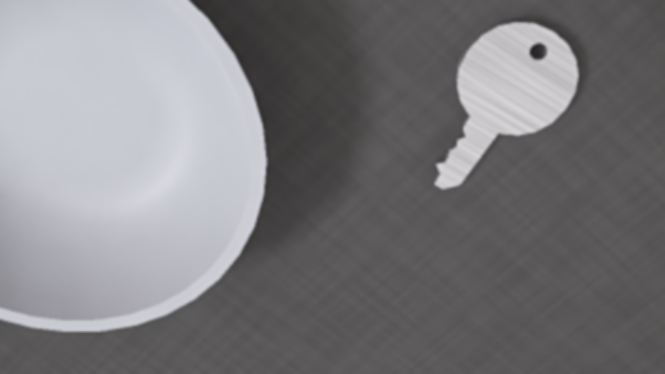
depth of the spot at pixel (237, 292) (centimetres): 22
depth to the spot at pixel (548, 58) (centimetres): 19
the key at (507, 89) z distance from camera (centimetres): 19
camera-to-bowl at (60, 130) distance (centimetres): 20
